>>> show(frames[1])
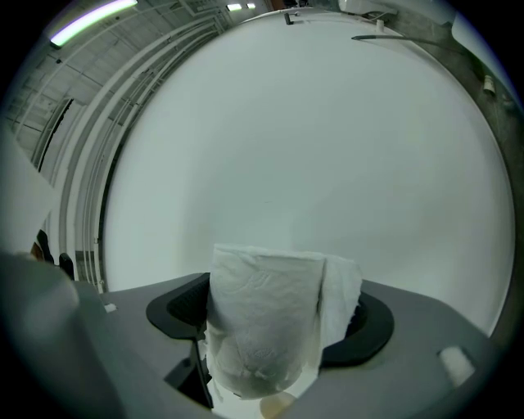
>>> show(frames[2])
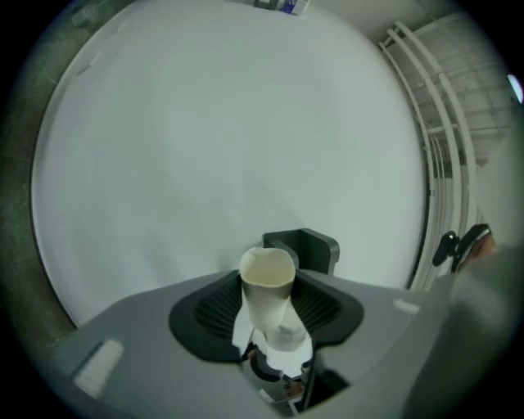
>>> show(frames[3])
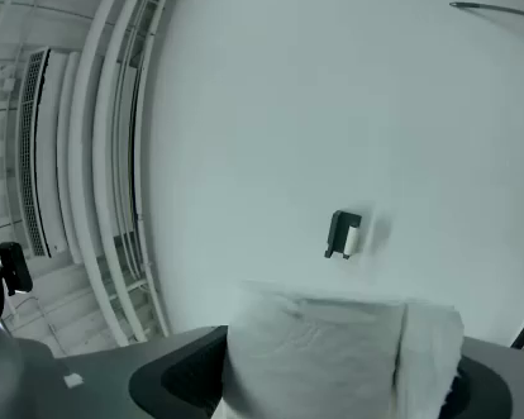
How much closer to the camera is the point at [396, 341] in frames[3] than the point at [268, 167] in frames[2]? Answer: 16.0 centimeters
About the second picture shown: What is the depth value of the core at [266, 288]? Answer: 9.0 centimeters
